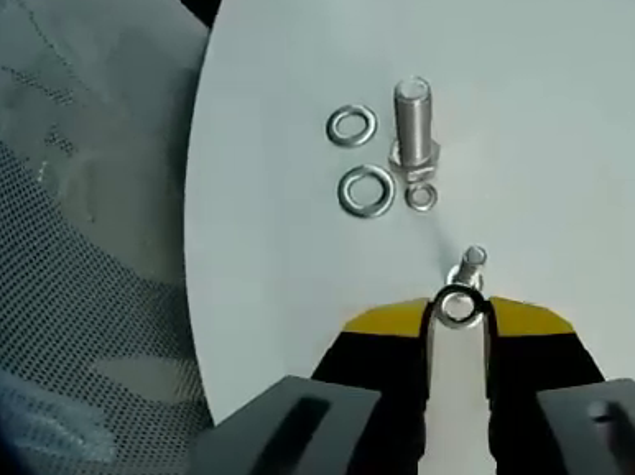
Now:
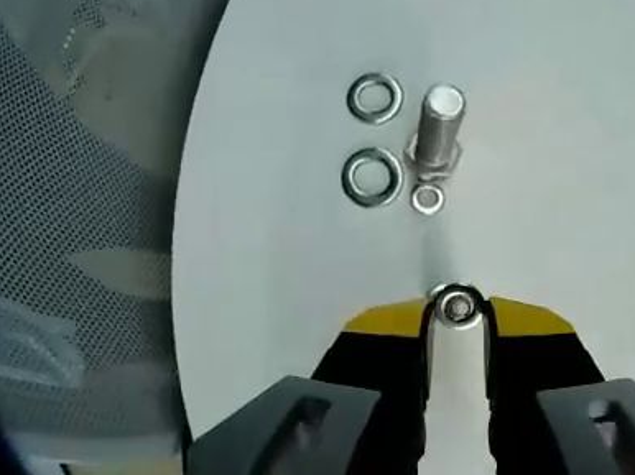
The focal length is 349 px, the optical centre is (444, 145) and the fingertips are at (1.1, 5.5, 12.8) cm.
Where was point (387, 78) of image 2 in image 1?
[358, 107]
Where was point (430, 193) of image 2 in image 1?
[422, 191]
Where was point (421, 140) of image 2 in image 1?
[402, 140]
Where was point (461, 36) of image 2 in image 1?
[414, 59]
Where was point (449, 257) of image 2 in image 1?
[451, 249]
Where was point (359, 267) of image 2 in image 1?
[371, 273]
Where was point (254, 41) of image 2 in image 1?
[231, 104]
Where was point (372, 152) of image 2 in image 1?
[361, 169]
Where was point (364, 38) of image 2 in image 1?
[329, 79]
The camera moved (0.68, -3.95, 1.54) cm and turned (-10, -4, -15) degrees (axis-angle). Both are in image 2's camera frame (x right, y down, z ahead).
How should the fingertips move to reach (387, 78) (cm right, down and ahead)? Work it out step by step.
Match in image 1: (358, 107)
Lens distortion: small
Without the rotation = (358, 107) rotated by (10, 4, 15) degrees = (401, 26)
Shift in y = 26 - 78 = -52 px
Pixels from centre = 26 - 145 = -119 px
Depth = (focal length * move down - pixels from centre * move ahead) / shift = (349 * (-3.95) - (-119) * 1.54) / (-52) = (-1378.55 - (-183.26)) / (-52) = -1195.29 / (-52) = 23.0 cm
Right of the camera: about -3.9 cm
Down from the camera: about -4.6 cm
Offset = (right, down, depth) - fingertips = (-3.9, -4.6, 23.0) - (1.1, 5.5, 12.8) = (-5.0, -10.1, 10.2) cm
Between the fingers? no
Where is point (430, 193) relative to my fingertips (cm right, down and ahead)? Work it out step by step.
Match in image 1: (422, 191)
Lens distortion: small
Without the rotation = (422, 191) rotated by (10, 4, 15) degrees = (443, 126)
Shift in y = 126 - 193 = -67 px
Pixels from centre = 126 - 145 = -19 px
Depth = (focal length * move down - pixels from centre * move ahead) / shift = (349 * (-3.95) - (-19) * 1.54) / (-67) = (-1378.55 - (-29.26)) / (-67) = -1349.29 / (-67) = 20.1 cm
Right of the camera = (x - centre x) * depth / focal length = (430 - 444) * 20.1 / 349 = -0.8 cm
Down from the camera = (y - centre y) * depth / focal length = (193 - 145) * 20.1 / 349 = 2.8 cm
Offset = (right, down, depth) - fingertips = (-0.8, 2.8, 20.1) - (1.1, 5.5, 12.8) = (-1.9, -2.7, 7.3) cm
Between the fingers? no
